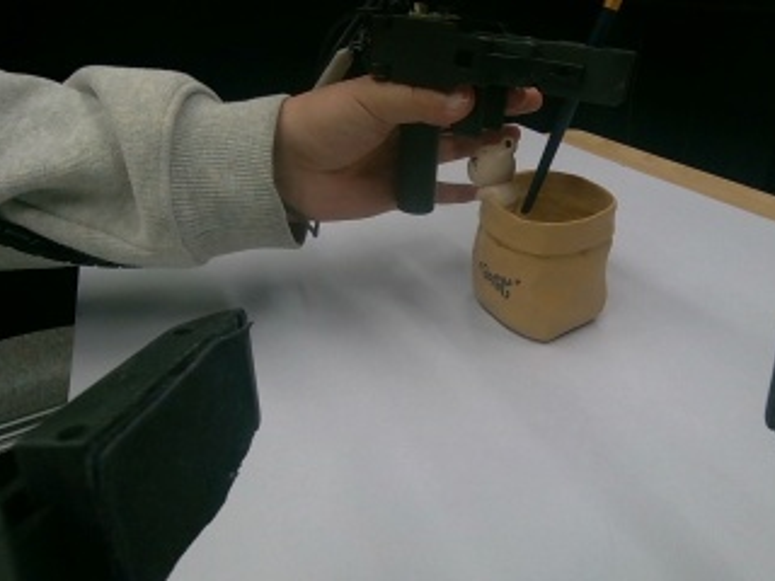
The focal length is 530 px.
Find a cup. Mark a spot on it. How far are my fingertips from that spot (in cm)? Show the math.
Where the fingertips would meet: at (503, 331), depth ≈ 11.2 cm
Cup: at (543, 248), depth ≈ 27.3 cm
Ahead = object depth - fingertip depth = 27.3 - 11.2 = 16.1 cm
Right of the fingertips ≈ 3.4 cm
Down from the fingertips ≈ -3.1 cm
Total distance = sqrt(ahead^2 + right^2 + down^2) = sqrt(16.1^2 + 3.4^2 + (-3.1)^2) = 16.7 cm
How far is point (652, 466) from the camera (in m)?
0.231
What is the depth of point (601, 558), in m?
0.197
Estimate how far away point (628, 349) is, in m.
0.298
